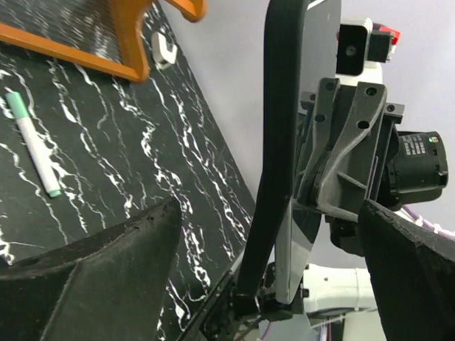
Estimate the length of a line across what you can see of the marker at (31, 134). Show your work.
True size ≈ 12.1 cm
Edge pixels: (13, 92), (57, 195)
Size in pixels = sqrt((57 - 13)^2 + (195 - 92)^2) = 112 px
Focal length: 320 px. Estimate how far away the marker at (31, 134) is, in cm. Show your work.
Depth = focal length * true size / size in pixels = 320 * 12.1 / 112 = 34.6 cm
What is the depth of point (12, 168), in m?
0.330
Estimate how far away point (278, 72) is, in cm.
9.9
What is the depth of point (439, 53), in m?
0.596
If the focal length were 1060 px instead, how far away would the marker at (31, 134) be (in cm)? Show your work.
Depth = focal length * true size / size in pixels = 1060 * 12.1 / 112 = 114.5 cm
